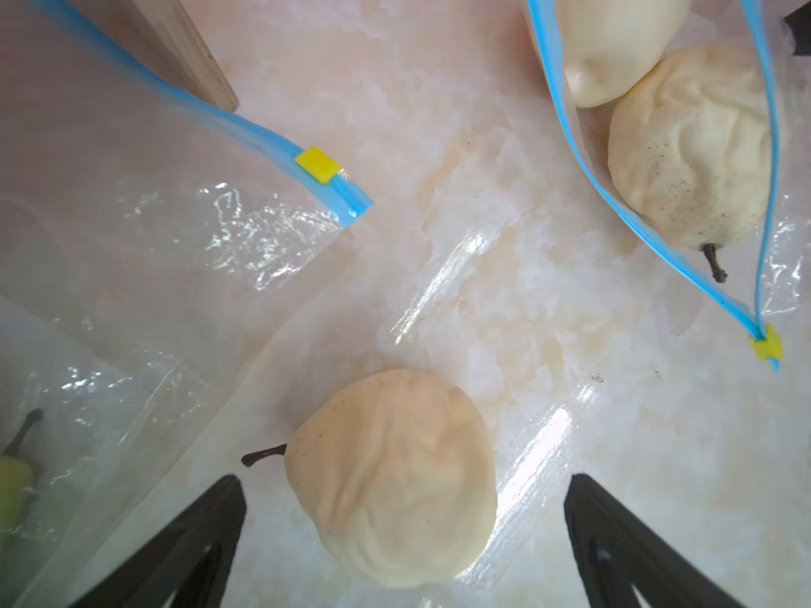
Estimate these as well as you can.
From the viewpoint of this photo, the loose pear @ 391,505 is 11.4 centimetres away.
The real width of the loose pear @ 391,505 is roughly 7.2 centimetres.
